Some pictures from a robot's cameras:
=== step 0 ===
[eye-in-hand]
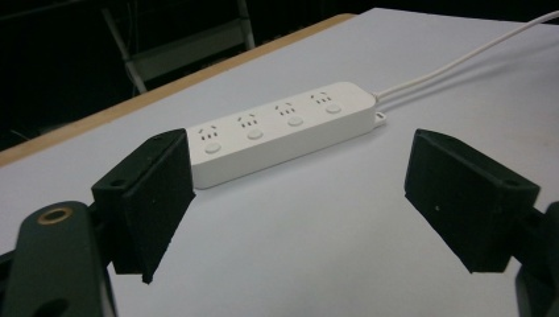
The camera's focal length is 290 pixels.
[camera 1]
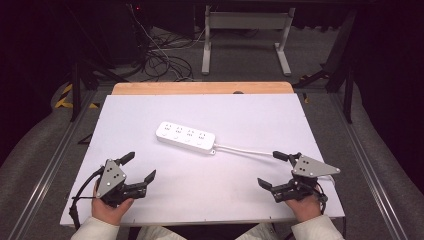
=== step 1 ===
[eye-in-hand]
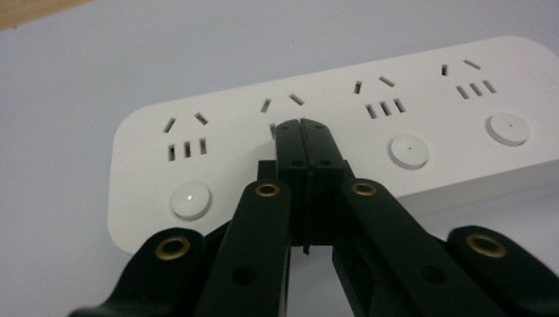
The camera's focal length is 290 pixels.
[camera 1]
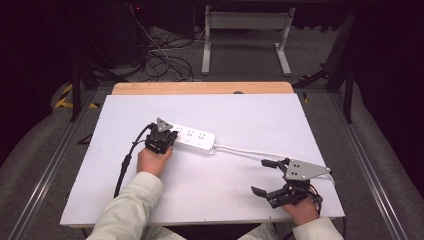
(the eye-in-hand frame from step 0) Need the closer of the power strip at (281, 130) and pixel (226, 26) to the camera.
power strip at (281, 130)
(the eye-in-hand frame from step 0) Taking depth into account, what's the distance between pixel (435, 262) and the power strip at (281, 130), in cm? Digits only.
16.7
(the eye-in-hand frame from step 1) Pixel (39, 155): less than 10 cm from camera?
no
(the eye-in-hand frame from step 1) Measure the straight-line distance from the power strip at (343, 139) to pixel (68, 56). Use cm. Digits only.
20.4
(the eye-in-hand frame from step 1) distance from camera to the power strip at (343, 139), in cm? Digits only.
11.5
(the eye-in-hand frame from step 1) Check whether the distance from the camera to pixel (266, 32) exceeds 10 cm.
yes
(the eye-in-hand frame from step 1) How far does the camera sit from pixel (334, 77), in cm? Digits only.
13.3
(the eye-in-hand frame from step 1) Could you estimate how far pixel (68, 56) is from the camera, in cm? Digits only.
20.0
